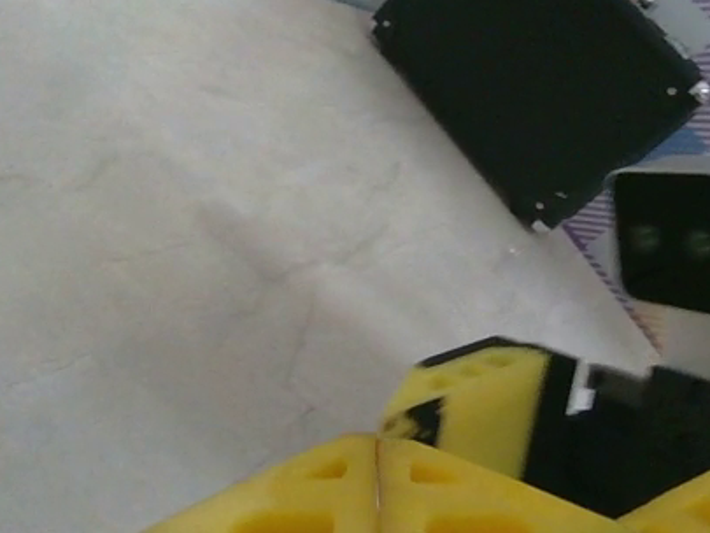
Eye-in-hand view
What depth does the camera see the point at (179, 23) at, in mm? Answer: Approx. 515 mm.
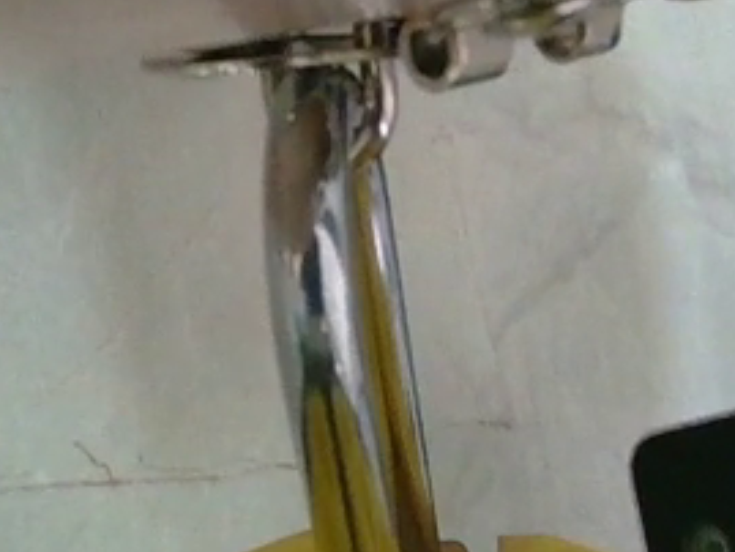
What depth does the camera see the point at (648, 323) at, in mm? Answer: Approx. 272 mm.
